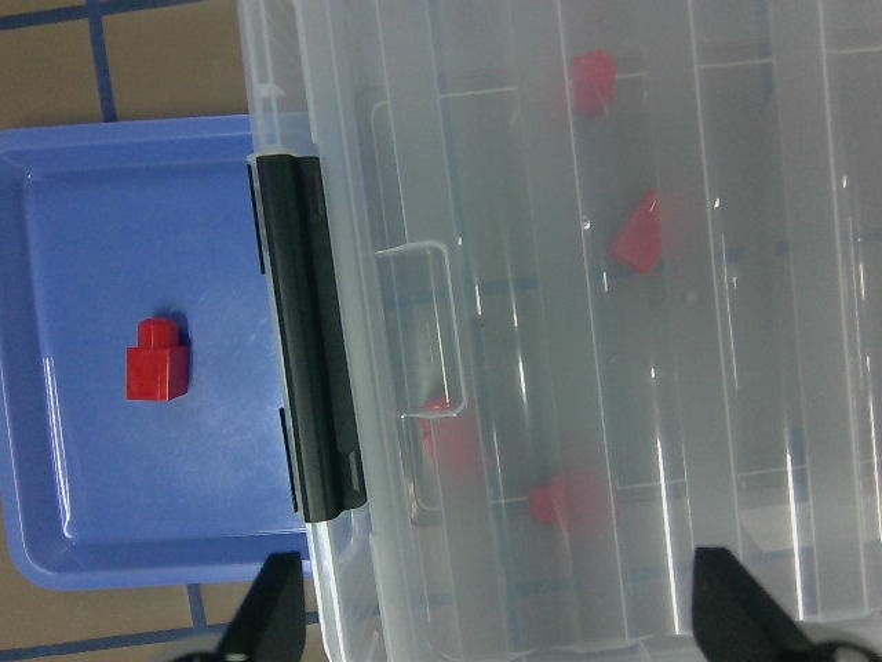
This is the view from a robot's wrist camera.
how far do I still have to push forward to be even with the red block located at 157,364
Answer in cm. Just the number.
28.9
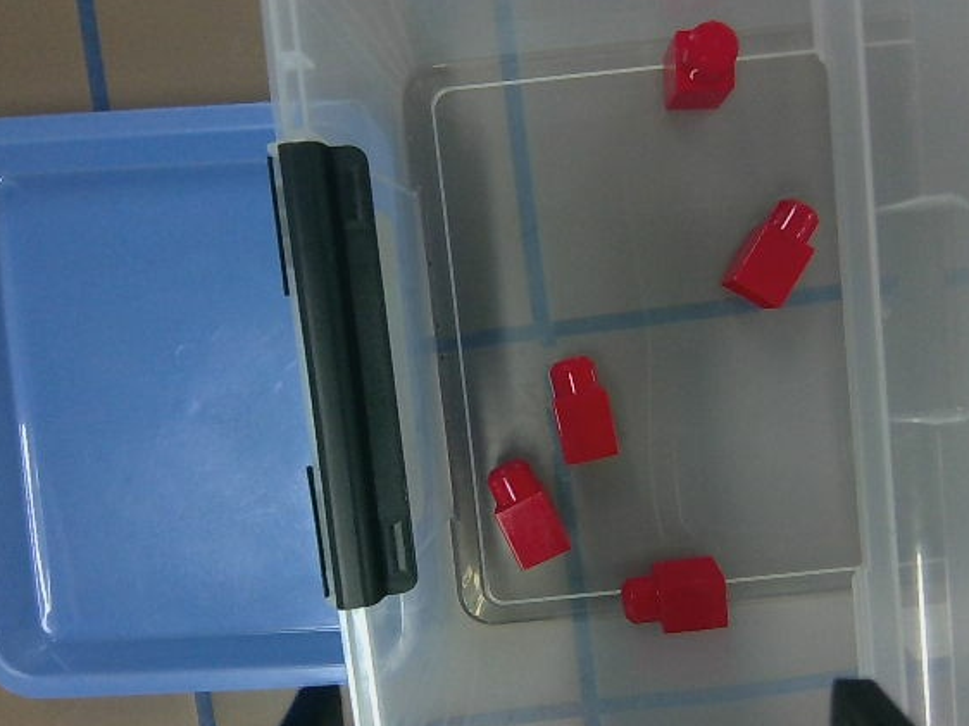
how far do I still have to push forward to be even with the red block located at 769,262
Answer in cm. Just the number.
28.3
